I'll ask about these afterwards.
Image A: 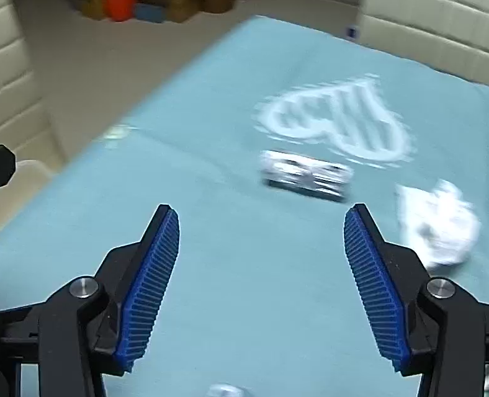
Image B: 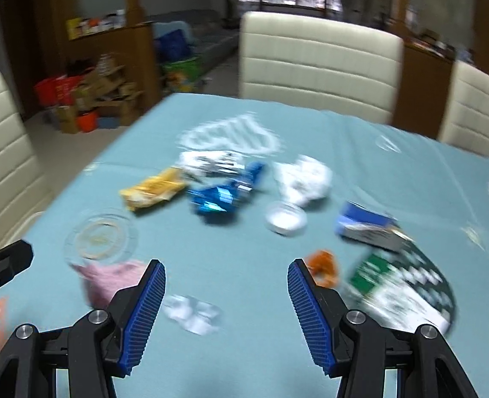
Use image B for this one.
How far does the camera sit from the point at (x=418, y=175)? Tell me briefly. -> Somewhere near 37.4 cm.
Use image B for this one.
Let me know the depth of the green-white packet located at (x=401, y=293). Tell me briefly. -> Roughly 18.8 cm.
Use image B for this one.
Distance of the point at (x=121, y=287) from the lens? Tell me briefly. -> I'd say 21.2 cm.
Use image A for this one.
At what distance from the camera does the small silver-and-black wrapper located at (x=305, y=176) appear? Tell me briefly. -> Depth: 32.3 cm.
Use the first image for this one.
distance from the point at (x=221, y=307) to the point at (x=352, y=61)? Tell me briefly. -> roughly 36.3 cm
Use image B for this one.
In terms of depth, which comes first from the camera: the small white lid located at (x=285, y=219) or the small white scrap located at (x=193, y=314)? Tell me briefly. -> Closer: the small white scrap
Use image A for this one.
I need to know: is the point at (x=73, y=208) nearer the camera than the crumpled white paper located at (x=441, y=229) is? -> No.
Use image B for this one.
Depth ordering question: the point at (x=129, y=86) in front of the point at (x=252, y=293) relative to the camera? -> No.
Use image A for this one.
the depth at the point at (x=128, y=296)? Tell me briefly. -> I'd estimate 8.0 cm.
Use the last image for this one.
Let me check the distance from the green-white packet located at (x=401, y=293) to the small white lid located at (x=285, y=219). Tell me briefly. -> That's roughly 14.8 cm.
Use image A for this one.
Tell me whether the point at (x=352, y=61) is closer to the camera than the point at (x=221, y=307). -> No.
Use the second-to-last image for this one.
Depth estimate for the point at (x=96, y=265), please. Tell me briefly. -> 29.4 cm from the camera.
